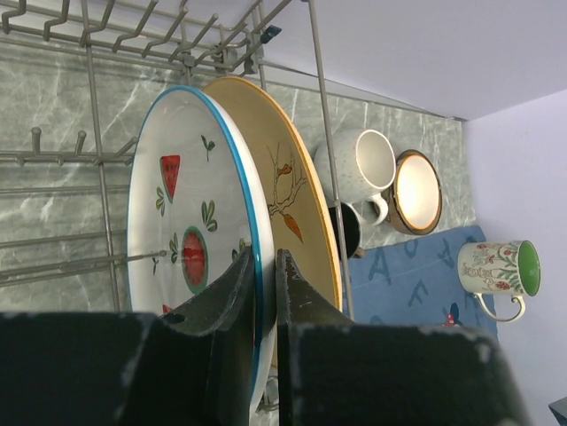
- Need depth of the spot at 165,122 from the camera. Use cm. Leave out the unit.
= 23.9
- Could you estimate how far the spot at 30,245 is from the camera (cm)? Leave out the unit.
= 28.8
- Which sits in front relative to the camera, the spot at 477,314 or the spot at 321,114?
= spot at 321,114
- What distance separates the spot at 539,279 from the camera (cm)? Leave out the unit.
= 64.9
- How far back from the lens is the spot at 544,340 (cm)? Leave out the unit.
= 70.7
